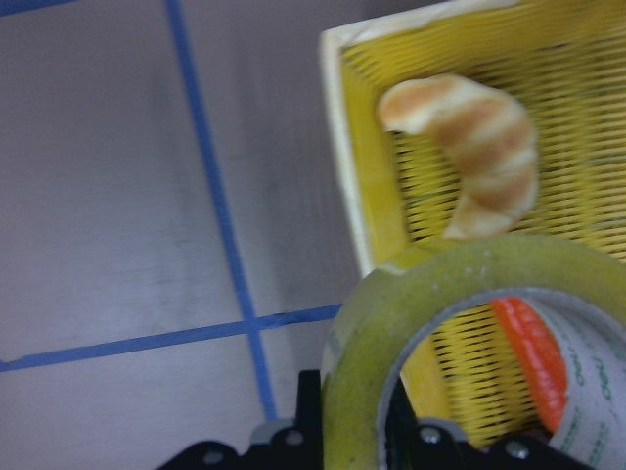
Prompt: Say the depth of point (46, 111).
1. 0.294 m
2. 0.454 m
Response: 1

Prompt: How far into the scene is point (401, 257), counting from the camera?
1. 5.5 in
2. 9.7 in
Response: 1

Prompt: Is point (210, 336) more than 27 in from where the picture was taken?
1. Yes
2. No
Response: 2

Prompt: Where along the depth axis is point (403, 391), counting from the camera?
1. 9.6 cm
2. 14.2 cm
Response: 2

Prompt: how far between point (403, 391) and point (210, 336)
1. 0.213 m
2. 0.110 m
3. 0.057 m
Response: 1

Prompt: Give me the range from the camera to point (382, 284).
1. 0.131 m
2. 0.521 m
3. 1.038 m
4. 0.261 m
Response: 1

